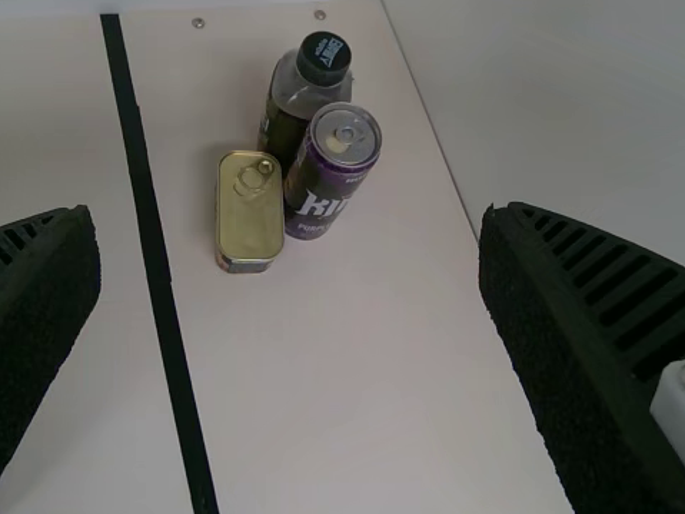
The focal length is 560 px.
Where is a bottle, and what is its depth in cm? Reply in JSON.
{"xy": [311, 78], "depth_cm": 42.4}
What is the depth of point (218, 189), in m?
0.485
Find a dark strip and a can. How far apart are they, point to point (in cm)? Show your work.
Dark strip: at (130, 113), depth ≈ 54.0 cm
Can: at (339, 149), depth ≈ 40.5 cm
Offset in the image plane ≈ 20.3 cm
Depth offset = 54.0 − 40.5 = 13.5 cm
Distance = √(offset in the image plane² + depth offset²) = √(20.3² + 13.5²) = 24.4 cm
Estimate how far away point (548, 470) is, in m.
0.495
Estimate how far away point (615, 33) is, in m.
0.393
